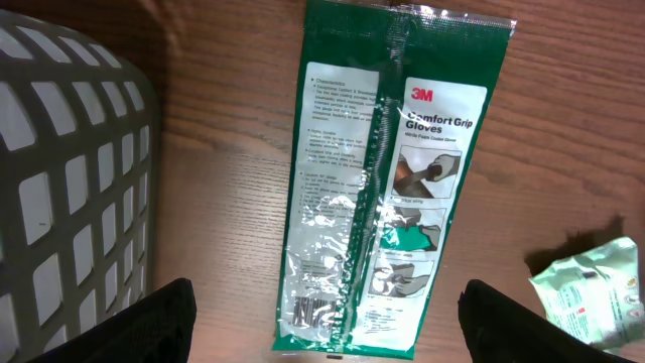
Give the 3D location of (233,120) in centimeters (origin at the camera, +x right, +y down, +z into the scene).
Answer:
(-6.8, -4.6, 24.6)

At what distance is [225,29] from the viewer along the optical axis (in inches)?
8.78

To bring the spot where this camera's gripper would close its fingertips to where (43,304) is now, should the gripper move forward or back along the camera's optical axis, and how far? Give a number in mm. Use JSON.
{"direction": "forward", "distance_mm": 29}

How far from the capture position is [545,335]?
0.062 m

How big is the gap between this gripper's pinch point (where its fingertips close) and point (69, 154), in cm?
11.3

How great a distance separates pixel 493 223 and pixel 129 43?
31.4 centimetres

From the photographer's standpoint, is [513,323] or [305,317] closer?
[513,323]

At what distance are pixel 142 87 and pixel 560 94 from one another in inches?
11.56

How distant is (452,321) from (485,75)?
228 mm

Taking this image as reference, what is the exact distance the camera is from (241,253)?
0.943 ft

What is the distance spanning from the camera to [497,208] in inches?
10.75

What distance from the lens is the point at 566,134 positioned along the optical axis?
0.251 meters

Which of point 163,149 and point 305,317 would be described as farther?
point 305,317

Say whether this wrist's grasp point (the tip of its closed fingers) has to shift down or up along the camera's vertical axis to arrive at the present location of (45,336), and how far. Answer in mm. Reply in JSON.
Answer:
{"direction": "down", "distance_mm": 28}

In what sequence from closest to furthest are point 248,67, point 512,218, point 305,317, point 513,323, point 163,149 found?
point 513,323, point 248,67, point 163,149, point 512,218, point 305,317

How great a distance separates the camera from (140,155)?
0.650ft

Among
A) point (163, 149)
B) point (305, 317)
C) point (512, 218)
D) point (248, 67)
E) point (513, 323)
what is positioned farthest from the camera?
point (305, 317)

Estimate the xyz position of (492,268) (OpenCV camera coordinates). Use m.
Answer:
(0.153, 0.078, 0.295)

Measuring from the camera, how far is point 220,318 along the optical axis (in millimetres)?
313

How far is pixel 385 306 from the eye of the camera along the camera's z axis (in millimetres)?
291

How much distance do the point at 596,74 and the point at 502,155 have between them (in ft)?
0.275

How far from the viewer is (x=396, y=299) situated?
0.288 meters

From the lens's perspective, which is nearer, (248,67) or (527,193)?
(248,67)

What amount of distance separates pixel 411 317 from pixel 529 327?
0.253 m

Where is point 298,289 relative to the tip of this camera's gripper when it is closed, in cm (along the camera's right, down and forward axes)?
(-2.1, 6.2, 19.4)

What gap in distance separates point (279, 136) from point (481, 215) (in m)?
0.180

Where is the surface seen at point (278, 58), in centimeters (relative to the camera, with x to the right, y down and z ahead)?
(-3.2, -8.7, 23.0)
